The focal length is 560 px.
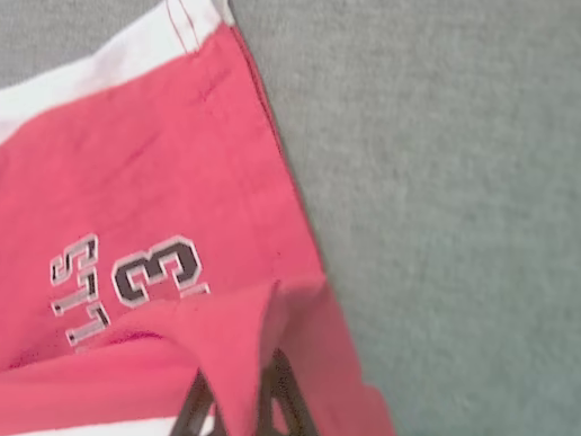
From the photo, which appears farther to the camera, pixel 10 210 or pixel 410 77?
pixel 10 210

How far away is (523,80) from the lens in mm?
169

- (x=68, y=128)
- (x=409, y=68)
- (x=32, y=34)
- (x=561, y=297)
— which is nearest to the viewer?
(x=561, y=297)

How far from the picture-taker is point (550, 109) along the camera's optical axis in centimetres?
16.6

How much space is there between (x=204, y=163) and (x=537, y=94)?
0.10 meters

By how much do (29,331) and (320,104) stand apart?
5.35 inches

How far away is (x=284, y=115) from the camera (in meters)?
0.19

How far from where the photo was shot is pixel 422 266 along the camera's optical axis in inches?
6.78

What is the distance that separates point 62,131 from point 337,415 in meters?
0.14

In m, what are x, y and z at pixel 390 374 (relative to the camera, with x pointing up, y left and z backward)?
(-0.049, -0.032, -0.173)

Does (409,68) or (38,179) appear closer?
(409,68)

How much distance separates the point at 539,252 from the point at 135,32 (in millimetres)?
153

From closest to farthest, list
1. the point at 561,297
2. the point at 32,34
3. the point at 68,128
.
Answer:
the point at 561,297 < the point at 68,128 < the point at 32,34

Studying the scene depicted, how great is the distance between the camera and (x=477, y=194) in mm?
169

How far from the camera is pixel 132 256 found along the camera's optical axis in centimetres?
19.0

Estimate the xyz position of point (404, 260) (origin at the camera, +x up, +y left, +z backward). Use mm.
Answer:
(-13, -35, -174)

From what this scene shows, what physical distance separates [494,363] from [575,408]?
24 mm

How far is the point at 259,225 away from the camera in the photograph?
18.1 cm

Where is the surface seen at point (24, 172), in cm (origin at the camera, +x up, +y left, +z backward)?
(1.8, 10.2, -20.9)

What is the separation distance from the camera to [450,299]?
0.17 metres

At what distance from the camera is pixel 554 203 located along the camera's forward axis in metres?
0.16

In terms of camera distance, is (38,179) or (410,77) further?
(38,179)

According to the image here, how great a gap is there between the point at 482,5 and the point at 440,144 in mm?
40
